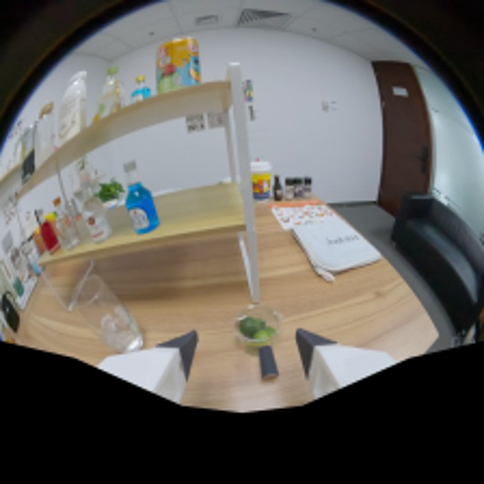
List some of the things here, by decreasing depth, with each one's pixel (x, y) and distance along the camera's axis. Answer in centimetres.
1. clear glass bottle: [299, 186]; 67.1 cm
2. yellow snack canister: [260, 169]; 61.1 cm
3. clear glass bowl: [260, 325]; 23.3 cm
4. green lime: [249, 327]; 23.0 cm
5. green lime: [262, 335]; 22.0 cm
6. blue liquid bottle: [139, 202]; 21.2 cm
7. clear glass bottle: [93, 212]; 20.7 cm
8. clear drinking glass: [106, 316]; 18.2 cm

